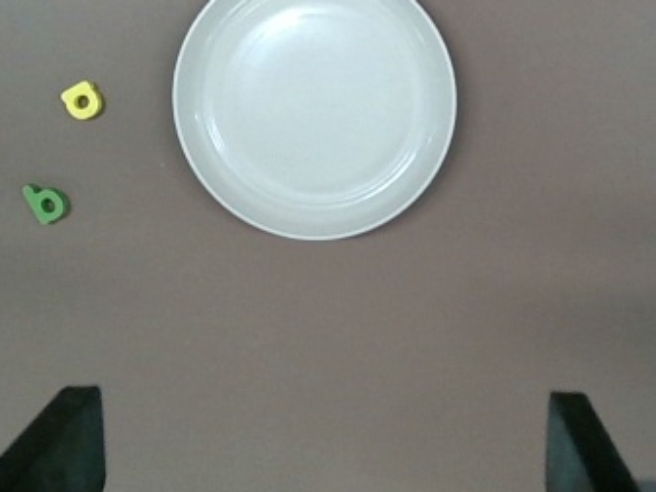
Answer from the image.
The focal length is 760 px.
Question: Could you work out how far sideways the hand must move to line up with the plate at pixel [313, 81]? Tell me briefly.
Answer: Something like 1.4 in to the left.

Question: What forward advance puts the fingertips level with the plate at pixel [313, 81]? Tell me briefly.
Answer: 15.3 in along the approach axis.

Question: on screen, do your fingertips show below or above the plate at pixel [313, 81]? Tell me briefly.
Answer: The fingertips appear below the plate at pixel [313, 81] in the photo.

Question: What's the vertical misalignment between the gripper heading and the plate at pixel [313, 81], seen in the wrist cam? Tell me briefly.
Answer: 2.1 in up.

